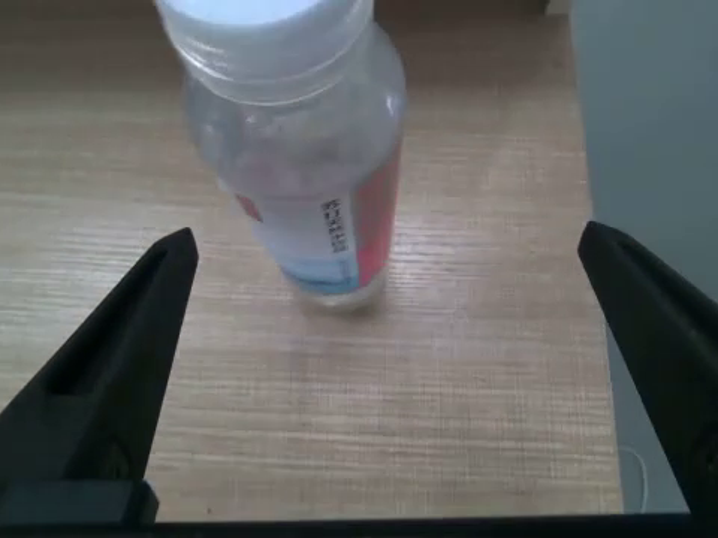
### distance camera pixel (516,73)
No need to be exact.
About 32 cm from the camera.

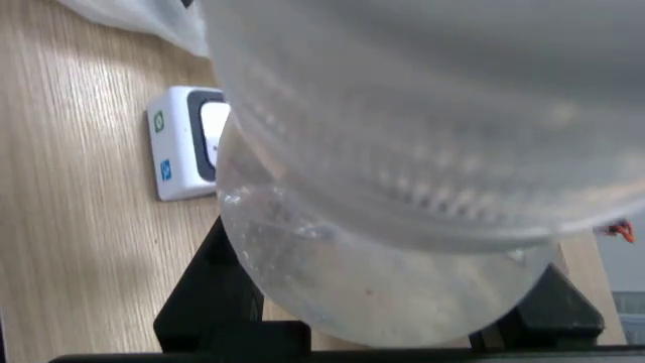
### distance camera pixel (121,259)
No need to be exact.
About 29 cm from the camera.

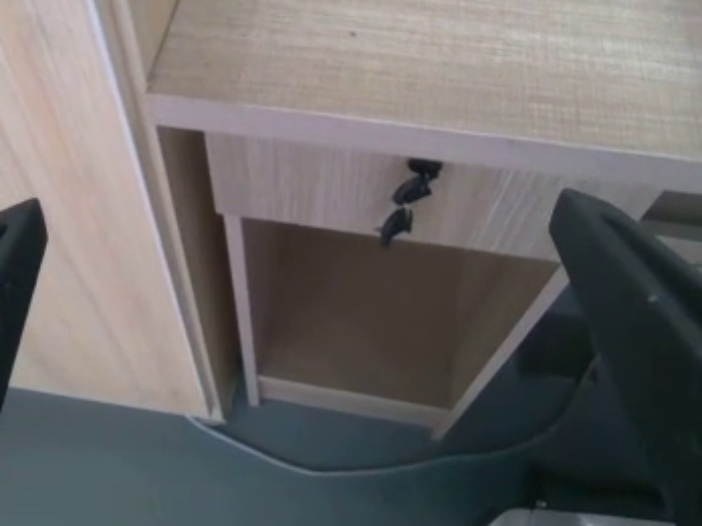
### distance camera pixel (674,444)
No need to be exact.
About 10 cm from the camera.

